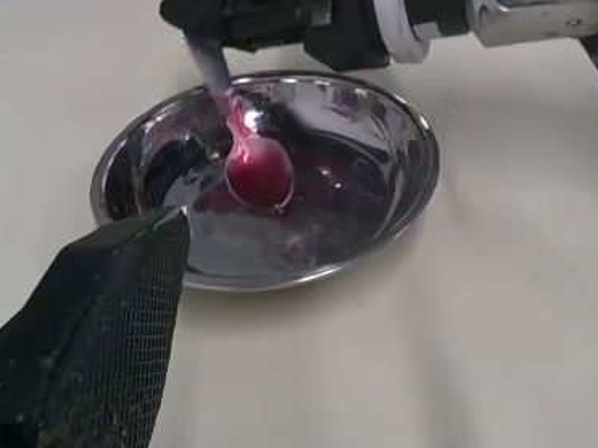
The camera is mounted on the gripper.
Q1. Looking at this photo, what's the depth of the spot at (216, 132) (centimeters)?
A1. 29.2 centimeters

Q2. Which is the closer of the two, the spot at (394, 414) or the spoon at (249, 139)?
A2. The spot at (394, 414)

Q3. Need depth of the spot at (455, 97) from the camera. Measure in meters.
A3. 0.322 meters

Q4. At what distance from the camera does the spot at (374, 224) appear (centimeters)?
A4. 24.9 centimeters

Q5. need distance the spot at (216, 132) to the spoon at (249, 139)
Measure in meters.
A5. 0.019 meters

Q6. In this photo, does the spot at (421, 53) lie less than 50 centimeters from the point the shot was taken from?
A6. Yep

